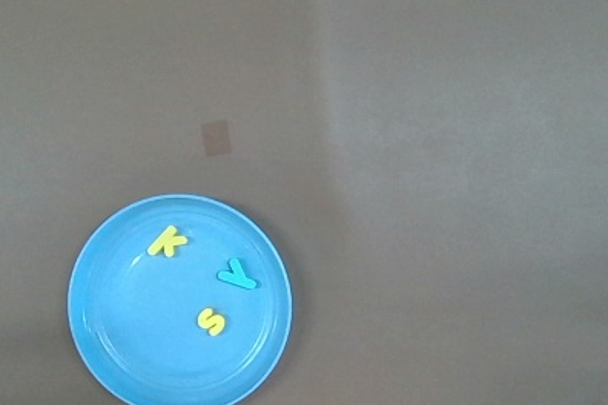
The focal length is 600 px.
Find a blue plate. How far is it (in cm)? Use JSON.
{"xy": [180, 306], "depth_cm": 54.2}
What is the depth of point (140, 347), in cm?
54.6
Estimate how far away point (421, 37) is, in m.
0.52
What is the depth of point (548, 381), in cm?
54.3
